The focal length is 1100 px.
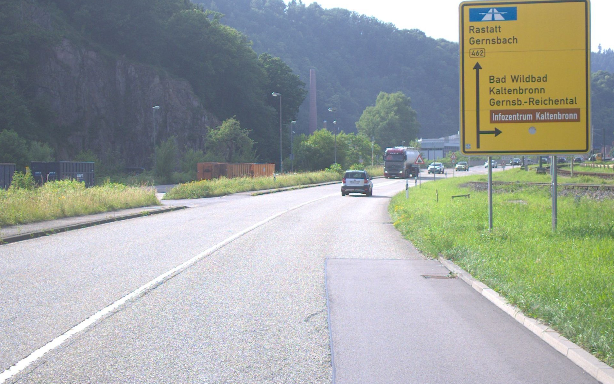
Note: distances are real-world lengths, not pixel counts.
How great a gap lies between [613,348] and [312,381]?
2455mm

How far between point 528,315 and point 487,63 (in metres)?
10.6

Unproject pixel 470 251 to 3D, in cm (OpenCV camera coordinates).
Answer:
(283, 103, 1913)

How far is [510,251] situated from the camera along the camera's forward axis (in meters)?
17.8

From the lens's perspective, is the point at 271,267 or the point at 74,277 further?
the point at 271,267

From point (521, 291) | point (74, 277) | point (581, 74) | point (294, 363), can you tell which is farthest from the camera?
point (581, 74)

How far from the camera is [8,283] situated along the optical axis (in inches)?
592

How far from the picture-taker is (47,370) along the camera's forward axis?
8.61 metres

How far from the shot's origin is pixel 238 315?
39.8 feet

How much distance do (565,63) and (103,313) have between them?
12273 millimetres

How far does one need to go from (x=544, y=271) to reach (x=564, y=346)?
5.00m

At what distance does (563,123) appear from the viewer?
21.3 m

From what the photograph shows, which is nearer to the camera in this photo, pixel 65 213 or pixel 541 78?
pixel 541 78

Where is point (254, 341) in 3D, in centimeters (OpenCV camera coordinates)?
(-49, 137, 1022)

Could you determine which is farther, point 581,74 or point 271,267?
point 581,74

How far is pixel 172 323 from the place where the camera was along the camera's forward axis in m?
11.3

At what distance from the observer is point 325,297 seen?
549 inches

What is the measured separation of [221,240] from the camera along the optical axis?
24.9m

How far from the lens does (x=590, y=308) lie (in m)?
10.7

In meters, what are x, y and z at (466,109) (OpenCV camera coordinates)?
(3.11, -1.59, 21.53)

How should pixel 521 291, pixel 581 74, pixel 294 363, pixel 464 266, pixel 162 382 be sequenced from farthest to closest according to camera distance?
1. pixel 581 74
2. pixel 464 266
3. pixel 521 291
4. pixel 294 363
5. pixel 162 382

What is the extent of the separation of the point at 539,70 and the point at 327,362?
1342 centimetres

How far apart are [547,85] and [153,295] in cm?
1047
